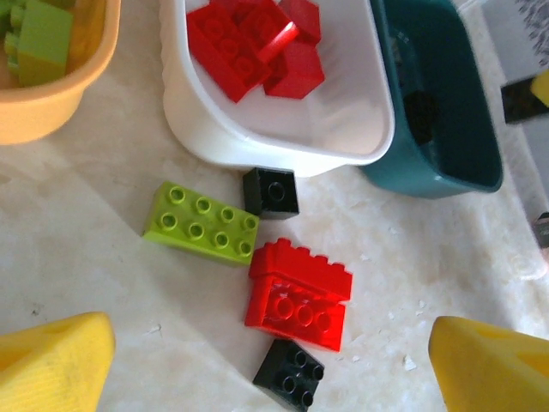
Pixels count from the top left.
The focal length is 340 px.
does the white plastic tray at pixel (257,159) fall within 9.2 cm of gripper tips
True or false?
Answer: False.
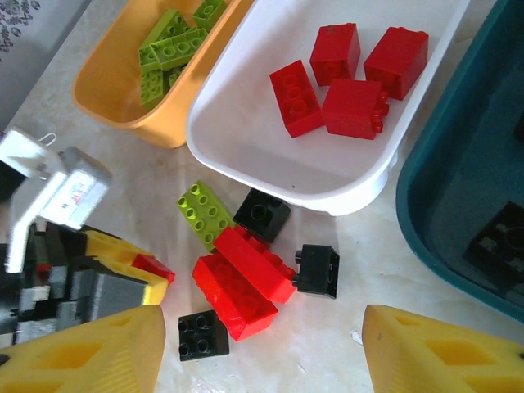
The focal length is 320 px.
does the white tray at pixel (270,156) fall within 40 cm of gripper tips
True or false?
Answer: True.
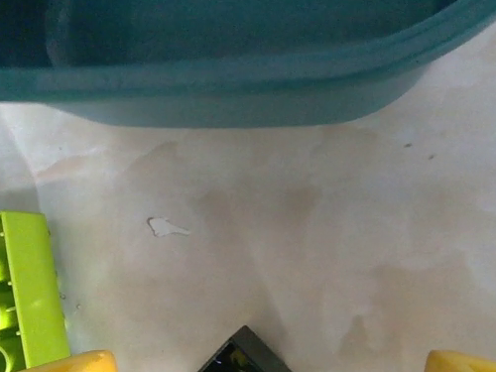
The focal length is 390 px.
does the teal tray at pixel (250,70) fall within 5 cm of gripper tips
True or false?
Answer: False.
